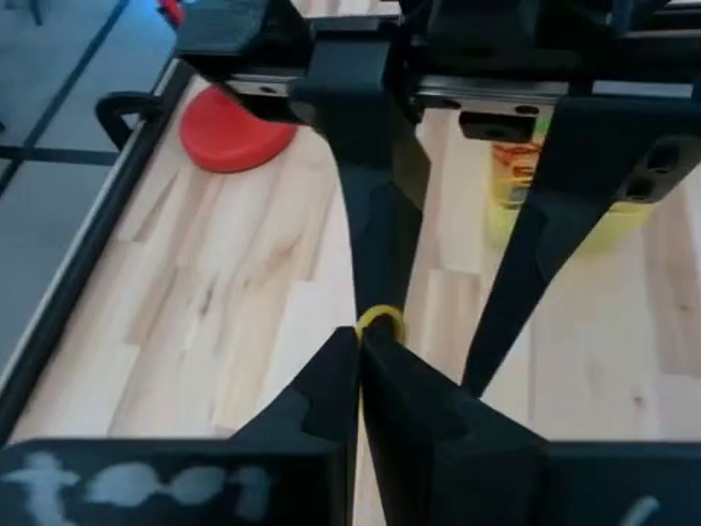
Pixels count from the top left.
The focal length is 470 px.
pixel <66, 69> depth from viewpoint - 87.8 inches
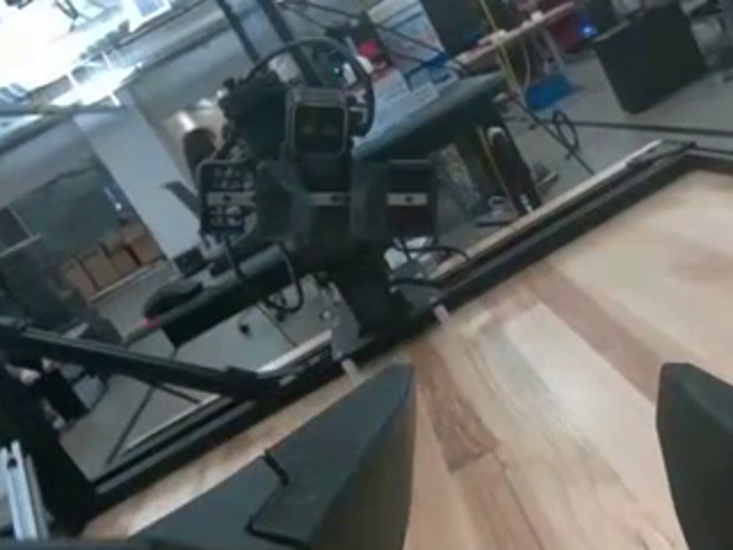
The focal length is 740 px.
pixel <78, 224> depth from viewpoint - 188.7 inches
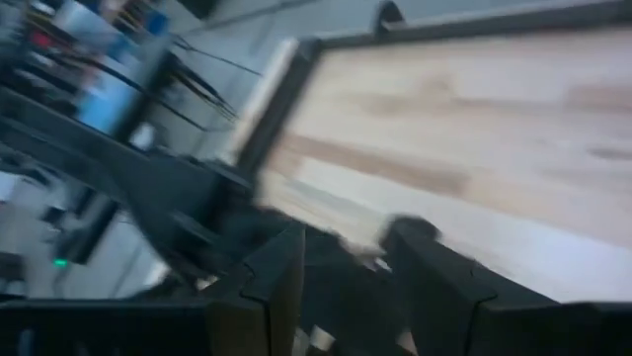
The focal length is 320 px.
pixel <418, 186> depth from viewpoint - 15.6 inches
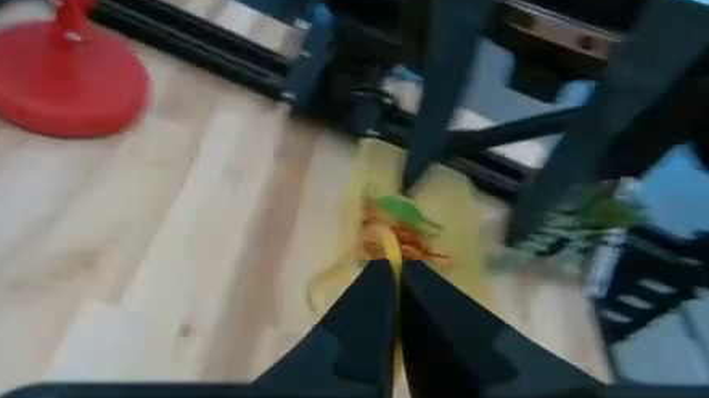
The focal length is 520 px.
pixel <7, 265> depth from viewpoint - 14.3 inches
